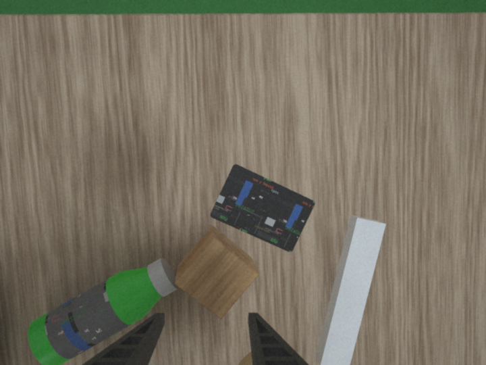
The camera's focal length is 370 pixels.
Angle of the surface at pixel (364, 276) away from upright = 90 degrees
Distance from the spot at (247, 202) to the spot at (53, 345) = 195mm
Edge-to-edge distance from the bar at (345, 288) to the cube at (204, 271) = 85mm
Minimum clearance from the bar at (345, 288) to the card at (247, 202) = 38mm
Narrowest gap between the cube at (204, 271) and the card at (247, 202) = 6mm
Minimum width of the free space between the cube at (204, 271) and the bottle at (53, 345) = 5mm
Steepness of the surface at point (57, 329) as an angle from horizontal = 27 degrees
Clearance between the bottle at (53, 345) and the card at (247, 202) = 55mm
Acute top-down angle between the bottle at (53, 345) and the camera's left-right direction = 29 degrees
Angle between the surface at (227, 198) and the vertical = 90 degrees
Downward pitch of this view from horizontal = 82 degrees
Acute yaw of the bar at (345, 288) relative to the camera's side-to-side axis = 77 degrees
